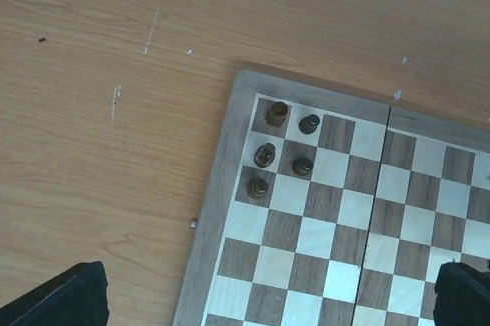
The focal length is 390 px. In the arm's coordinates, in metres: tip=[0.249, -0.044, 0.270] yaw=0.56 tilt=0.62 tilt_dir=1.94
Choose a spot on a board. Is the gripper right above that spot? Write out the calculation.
Board: at (307, 286)
Going straight down, the gripper lands at: (234, 234)
Gap right in the image ≈ 0.061 m
Gap up in the image ≈ -0.043 m
Image right, in the arm's axes = (cos(yaw), sin(yaw)) = (cos(0.56), sin(0.56)) = (0.847, 0.531)
Image up, in the arm's axes = (-sin(yaw), cos(yaw)) = (-0.531, 0.847)
Move = gap right · image right + gap up · image up = 0.061 · (0.847, 0.531) + (-0.043) · (-0.531, 0.847) = (0.074, -0.004) m
Goal = tip + move = (0.249, -0.044) + (0.074, -0.004) = (0.323, -0.048) m
Length of the move = √(0.074² + (-0.004)²) = 0.074 m
Lined up (within 0.02 m)? 0.074 ≥ 0.02, so no
